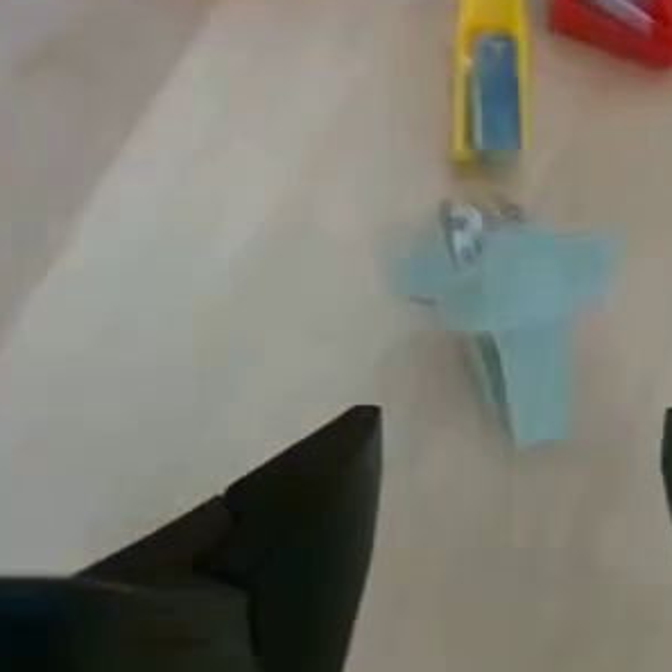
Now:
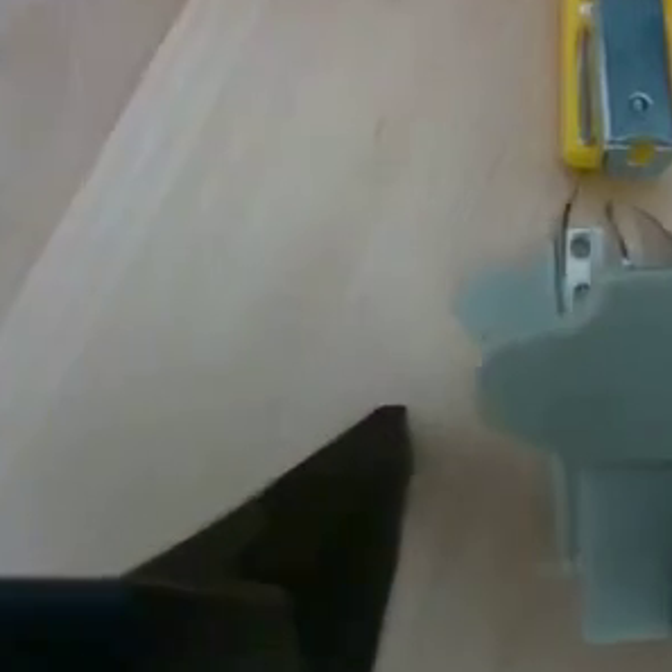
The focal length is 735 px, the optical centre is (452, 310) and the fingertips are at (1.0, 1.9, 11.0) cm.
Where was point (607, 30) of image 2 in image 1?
[482, 76]
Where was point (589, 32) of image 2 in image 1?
[471, 76]
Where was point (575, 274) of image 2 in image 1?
[460, 241]
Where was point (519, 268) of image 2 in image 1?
[418, 227]
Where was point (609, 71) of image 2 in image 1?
[483, 102]
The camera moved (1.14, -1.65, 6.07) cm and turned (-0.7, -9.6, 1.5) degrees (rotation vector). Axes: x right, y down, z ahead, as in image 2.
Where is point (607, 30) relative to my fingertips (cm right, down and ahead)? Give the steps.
Match in image 1: (482, 76)
Lens distortion: small
Without the rotation = (482, 76) rotated by (0.7, 9.6, -1.5) degrees = (601, 59)
Parallax in y = 59 − 30 = 29 px
Pixels from centre = 59 − 310 = -251 px
Depth = (focal length × move down − pixels from centre × move ahead) ÷ parallax = (735 × (-1.65) − (-251) × 6.07) ÷ 29 = (-1212.75 − (-1523.57)) ÷ 29 = 310.82 ÷ 29 = 10.7 cm
Right of the camera = (x − centre x) × depth ÷ focal length = (607 − 452) × 10.7 ÷ 735 = 2.3 cm
Down from the camera = (y − centre y) × depth ÷ focal length = (30 − 310) × 10.7 ÷ 735 = -4.1 cm
From the fingertips = (right, down, depth) − fingertips = (2.3, -4.1, 10.7) − (1.0, 1.9, 11.0) = (1.3, -6.0, -0.3) cm
Would closing now pinch that exact spot? no
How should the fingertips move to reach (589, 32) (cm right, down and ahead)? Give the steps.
Match in image 1: (471, 76)
Lens distortion: small
Without the rotation = (471, 76) rotated by (0.7, 9.6, -1.5) degrees = (590, 60)
Parallax in y = 60 − 32 = 28 px
Pixels from centre = 60 − 310 = -250 px
Depth = (focal length × move down − pixels from centre × move ahead) ÷ parallax = (735 × (-1.65) − (-250) × 6.07) ÷ 28 = (-1212.75 − (-1517.5)) ÷ 28 = 304.75 ÷ 28 = 10.9 cm
Right of the camera = (x − centre x) × depth ÷ focal length = (589 − 452) × 10.9 ÷ 735 = 2.0 cm
Down from the camera = (y − centre y) × depth ÷ focal length = (32 − 310) × 10.9 ÷ 735 = -4.1 cm
From the fingertips = (right, down, depth) − fingertips = (2.0, -4.1, 10.9) − (1.0, 1.9, 11.0) = (1.0, -6.0, -0.1) cm
Would closing now pinch that exact spot? no
